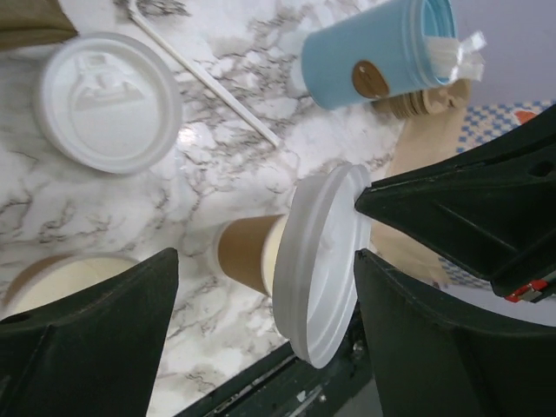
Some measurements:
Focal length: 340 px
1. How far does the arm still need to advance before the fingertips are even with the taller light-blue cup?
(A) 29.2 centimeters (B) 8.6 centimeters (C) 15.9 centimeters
(A) 29.2 centimeters
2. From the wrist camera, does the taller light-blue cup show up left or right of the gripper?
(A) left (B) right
(B) right
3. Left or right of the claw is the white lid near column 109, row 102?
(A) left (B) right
(A) left
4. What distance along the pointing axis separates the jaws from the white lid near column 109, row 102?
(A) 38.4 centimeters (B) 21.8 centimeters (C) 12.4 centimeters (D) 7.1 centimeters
(C) 12.4 centimeters
